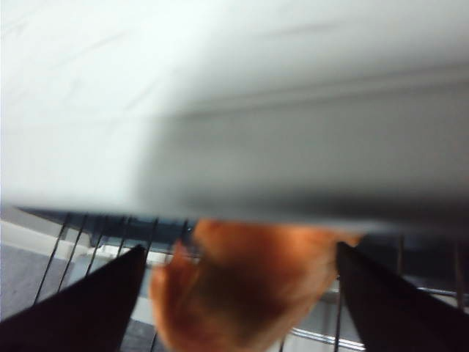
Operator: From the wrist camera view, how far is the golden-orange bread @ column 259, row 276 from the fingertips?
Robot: 10 millimeters
